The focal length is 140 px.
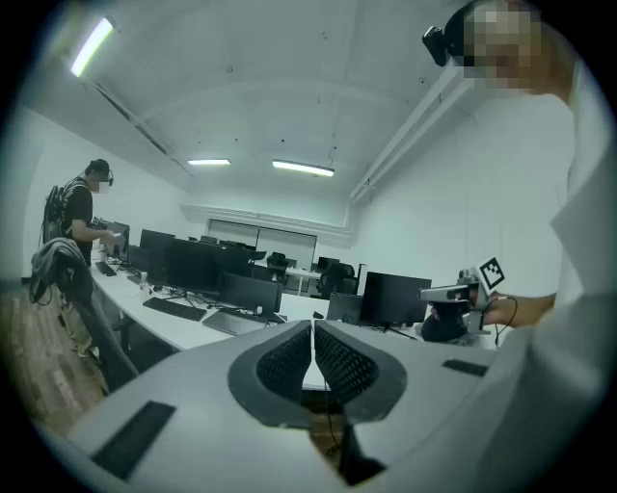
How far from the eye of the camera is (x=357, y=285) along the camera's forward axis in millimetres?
1862

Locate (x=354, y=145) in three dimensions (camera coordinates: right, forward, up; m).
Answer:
(0.839, 2.444, 2.007)

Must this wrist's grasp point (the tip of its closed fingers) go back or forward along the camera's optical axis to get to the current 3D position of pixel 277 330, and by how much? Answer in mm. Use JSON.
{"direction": "back", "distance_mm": 23}

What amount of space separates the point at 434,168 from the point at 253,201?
4.16 metres

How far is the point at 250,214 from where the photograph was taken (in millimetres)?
3750

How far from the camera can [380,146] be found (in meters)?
2.28

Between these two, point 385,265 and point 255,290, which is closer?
point 255,290

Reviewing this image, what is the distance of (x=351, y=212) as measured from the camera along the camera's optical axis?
395.7 centimetres

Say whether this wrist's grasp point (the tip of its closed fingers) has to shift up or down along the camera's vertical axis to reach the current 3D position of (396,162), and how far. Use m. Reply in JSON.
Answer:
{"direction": "up", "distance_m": 1.611}

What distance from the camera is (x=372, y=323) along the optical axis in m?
1.03

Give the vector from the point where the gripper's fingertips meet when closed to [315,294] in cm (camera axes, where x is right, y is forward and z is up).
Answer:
(11.4, 400.8, -131.7)

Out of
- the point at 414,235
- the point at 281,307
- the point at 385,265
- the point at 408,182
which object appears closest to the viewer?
the point at 281,307

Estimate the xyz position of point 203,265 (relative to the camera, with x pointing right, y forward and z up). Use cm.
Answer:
(-78.3, 90.9, -12.9)

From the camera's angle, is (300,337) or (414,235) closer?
(300,337)

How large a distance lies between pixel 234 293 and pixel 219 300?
0.564 ft

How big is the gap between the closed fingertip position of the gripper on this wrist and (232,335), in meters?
0.86

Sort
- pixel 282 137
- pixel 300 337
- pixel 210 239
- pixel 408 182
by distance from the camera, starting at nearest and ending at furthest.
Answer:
pixel 300 337 < pixel 408 182 < pixel 282 137 < pixel 210 239

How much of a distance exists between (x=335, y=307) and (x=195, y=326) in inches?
37.52

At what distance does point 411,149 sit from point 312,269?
3.55m

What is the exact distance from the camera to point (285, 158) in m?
3.15

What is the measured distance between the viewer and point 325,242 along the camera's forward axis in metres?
4.23

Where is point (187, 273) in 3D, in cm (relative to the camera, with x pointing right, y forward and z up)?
(-91.5, 86.8, -19.5)

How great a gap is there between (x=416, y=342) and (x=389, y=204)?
9.136ft

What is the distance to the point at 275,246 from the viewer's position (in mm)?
4369

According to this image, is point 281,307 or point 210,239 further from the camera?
point 210,239

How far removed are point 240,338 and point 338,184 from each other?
4207 mm

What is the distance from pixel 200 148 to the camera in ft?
9.48
